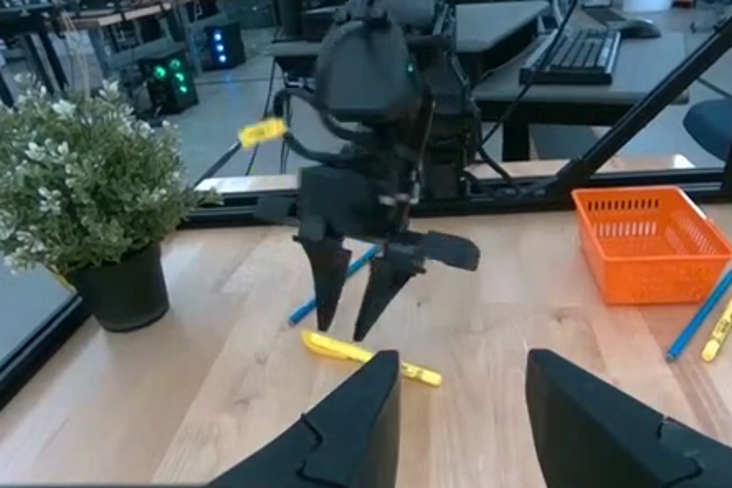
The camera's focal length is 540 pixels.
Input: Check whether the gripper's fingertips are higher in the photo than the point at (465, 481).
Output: Yes
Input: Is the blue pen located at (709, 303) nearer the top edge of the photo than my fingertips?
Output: Yes
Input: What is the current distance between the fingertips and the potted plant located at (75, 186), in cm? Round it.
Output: 40 centimetres
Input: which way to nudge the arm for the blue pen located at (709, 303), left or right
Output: Right
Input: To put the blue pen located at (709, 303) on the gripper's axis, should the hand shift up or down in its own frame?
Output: Down
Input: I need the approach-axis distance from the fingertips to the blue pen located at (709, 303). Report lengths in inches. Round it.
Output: 14 inches
